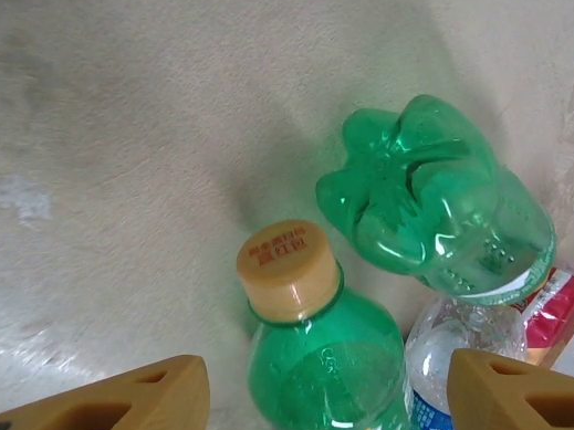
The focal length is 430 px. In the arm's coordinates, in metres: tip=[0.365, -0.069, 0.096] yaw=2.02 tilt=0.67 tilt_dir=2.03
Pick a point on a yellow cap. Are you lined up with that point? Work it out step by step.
Yellow cap: pixel (290, 273)
Where the gripper would land, going straight down: (187, 238)
Gap right in the image ≈ 0.013 m
Gap up in the image ≈ 0.002 m
Image right, in the arm's axes = (cos(yaw), sin(yaw)) = (cos(2.02), sin(2.02)) = (-0.434, 0.901)
Image up, in the arm's axes = (-sin(yaw), cos(yaw)) = (-0.901, -0.434)
Move = gap right * image right + gap up * image up = 0.013 * (-0.434, 0.901) + 0.002 * (-0.901, -0.434) = (-0.007, 0.011) m
New position = tip + move = (0.365, -0.069) + (-0.007, 0.011) = (0.358, -0.058) m
Distance to move = sqrt((-0.007)^2 + 0.011^2) = 0.013 m
Lined up (within 0.02 m)? 0.013 < 0.02, so yes
